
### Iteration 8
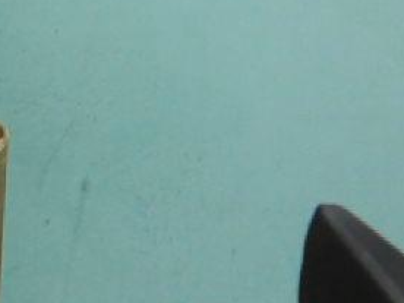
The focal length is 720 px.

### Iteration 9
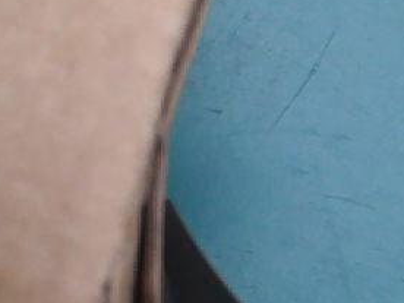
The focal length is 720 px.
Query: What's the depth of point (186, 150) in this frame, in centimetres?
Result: Roughly 25.4cm.
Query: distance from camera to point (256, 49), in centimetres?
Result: Roughly 25.3cm.
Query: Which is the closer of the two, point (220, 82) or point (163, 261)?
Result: Point (163, 261).
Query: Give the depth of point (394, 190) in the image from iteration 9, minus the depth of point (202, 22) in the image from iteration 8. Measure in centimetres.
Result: -36.1cm.
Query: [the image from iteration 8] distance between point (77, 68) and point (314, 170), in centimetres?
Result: Roughly 19.8cm.
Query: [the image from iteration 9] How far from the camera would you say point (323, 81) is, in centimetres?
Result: Roughly 25.6cm.
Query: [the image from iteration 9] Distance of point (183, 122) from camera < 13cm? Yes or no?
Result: No.
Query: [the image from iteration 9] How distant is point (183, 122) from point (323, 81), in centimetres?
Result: Roughly 5.0cm.
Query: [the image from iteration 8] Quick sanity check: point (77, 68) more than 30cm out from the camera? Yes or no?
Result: Yes.
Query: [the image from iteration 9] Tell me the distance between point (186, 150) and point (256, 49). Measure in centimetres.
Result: Roughly 4.3cm.
